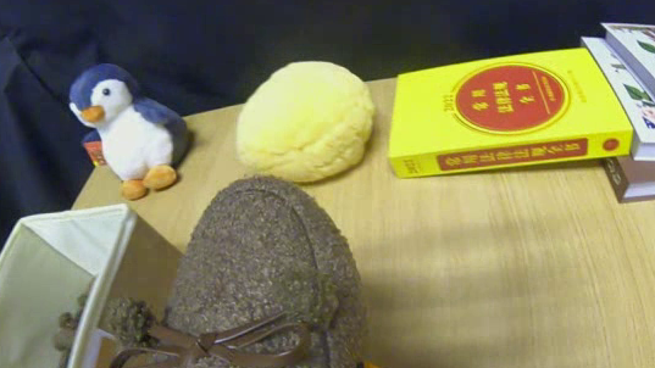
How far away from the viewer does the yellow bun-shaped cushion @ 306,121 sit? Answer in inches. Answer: 16.9 inches
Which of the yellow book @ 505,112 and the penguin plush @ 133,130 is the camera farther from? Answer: the penguin plush
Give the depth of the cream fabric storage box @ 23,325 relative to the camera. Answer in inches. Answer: 12.2 inches
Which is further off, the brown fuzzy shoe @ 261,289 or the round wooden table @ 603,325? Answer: the round wooden table
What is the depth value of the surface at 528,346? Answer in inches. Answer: 11.1 inches
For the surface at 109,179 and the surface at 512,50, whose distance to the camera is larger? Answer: the surface at 109,179
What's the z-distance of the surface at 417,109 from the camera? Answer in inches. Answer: 18.8 inches
